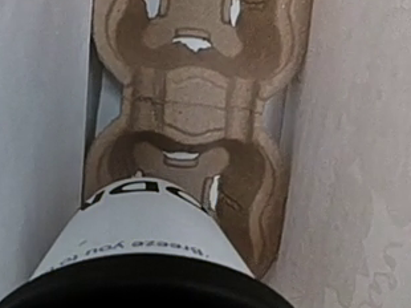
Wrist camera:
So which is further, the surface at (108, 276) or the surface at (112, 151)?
the surface at (112, 151)
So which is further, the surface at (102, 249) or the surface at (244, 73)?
the surface at (244, 73)
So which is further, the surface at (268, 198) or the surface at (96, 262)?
the surface at (268, 198)
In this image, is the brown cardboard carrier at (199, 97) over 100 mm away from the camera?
yes
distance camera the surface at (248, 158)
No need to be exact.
243 mm
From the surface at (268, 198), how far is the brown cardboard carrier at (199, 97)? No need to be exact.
67 mm
